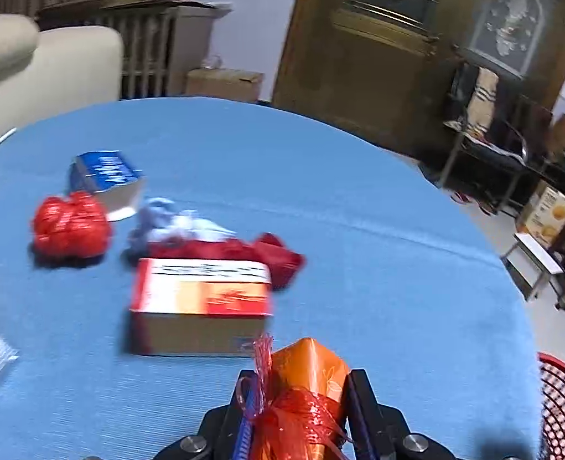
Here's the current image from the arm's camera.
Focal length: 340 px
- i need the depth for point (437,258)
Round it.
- Looks like 15 inches.
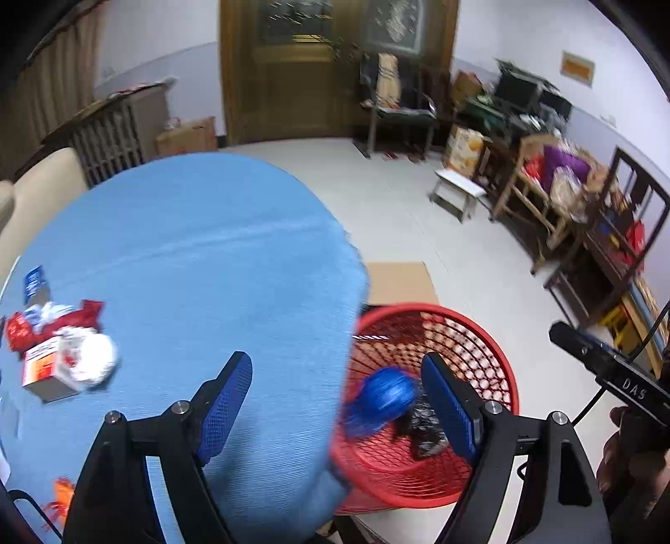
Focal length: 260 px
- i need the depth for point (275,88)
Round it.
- Looks like 72 inches.
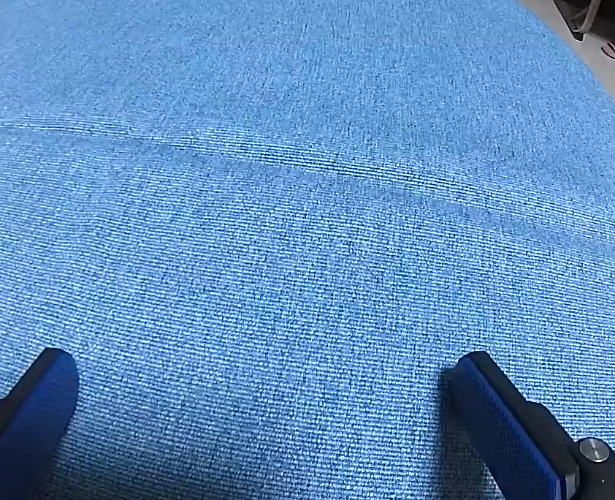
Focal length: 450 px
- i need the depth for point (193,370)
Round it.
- Looks like 4 inches.
